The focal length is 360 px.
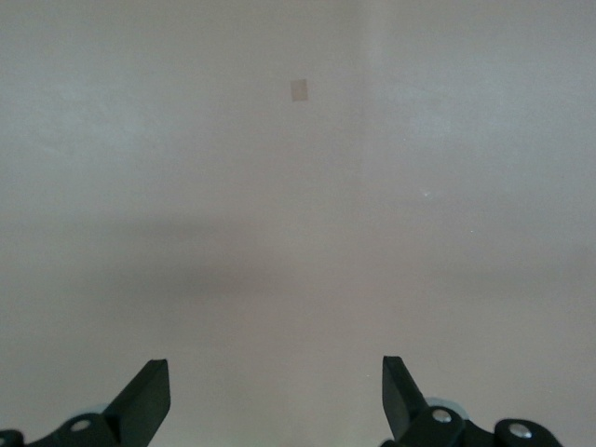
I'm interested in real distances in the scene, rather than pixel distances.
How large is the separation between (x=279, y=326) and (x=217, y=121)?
342 mm

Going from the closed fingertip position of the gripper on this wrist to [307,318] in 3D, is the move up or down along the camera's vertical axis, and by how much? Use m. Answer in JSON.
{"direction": "down", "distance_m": 0.087}

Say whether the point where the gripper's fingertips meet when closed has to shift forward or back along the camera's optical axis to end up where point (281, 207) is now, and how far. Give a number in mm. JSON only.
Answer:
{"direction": "forward", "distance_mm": 399}

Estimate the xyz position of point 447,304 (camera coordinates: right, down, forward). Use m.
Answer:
(0.239, 0.126, 0.585)

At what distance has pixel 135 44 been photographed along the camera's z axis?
523 millimetres

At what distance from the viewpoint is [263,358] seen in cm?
61.3

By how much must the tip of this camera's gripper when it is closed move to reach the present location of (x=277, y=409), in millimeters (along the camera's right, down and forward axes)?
(-32, 257, 467)

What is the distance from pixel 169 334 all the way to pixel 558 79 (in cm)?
71.9

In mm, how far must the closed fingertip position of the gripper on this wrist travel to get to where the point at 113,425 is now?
72

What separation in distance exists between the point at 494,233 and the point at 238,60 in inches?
18.40

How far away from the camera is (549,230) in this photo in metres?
0.557

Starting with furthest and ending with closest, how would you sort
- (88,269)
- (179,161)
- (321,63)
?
(88,269) → (179,161) → (321,63)

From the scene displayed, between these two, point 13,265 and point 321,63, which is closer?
point 321,63

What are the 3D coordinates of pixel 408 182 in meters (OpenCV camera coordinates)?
(0.164, -0.068, 0.550)

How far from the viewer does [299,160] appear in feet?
1.799

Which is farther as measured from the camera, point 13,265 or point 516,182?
point 13,265

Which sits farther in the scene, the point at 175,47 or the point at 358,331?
the point at 358,331

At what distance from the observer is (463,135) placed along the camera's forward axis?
0.534 metres

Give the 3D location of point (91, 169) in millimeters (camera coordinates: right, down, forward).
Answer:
(-327, -92, 560)

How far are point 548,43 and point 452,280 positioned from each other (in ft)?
1.210

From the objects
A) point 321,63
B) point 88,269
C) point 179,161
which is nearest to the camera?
point 321,63

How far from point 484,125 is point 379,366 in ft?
1.373

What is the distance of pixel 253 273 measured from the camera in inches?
23.04

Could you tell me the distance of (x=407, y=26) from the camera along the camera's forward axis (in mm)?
507

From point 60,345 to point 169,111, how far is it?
0.446m

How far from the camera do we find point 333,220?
1.852ft

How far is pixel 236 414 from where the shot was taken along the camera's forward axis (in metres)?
0.636
